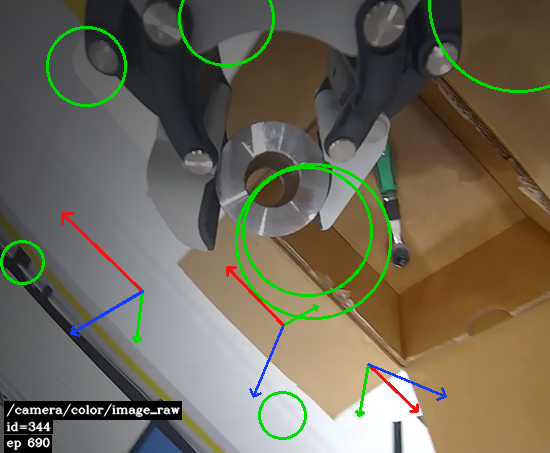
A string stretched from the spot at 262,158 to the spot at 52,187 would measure one thousand nine hundred forty-two millimetres.
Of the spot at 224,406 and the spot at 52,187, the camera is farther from the spot at 224,406.
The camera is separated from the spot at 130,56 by seventy millimetres.
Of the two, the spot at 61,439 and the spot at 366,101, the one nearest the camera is the spot at 366,101.
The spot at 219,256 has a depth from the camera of three hundred sixty-one millimetres.
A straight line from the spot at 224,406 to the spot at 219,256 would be one thousand eight hundred seventy-seven millimetres long.
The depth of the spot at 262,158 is one hundred four millimetres.
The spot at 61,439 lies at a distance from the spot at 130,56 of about two thousand three hundred ninety-three millimetres.
